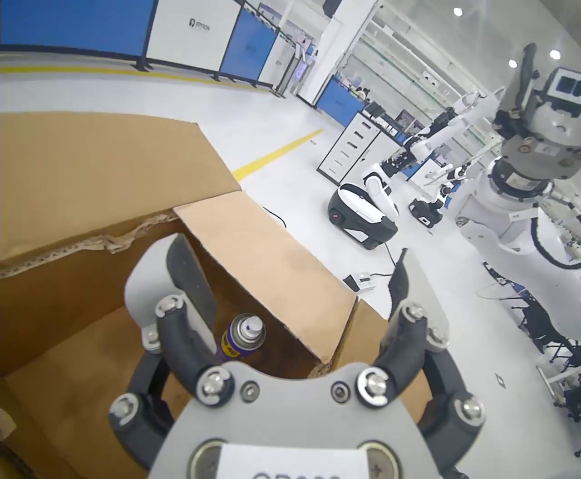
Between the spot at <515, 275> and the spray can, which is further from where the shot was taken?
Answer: The spot at <515, 275>
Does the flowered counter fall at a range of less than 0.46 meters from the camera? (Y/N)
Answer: Not in frame
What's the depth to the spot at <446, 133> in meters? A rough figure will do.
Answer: 1.5 meters
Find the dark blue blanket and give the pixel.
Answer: Not in frame
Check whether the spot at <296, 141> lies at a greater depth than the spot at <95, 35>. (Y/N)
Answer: Y
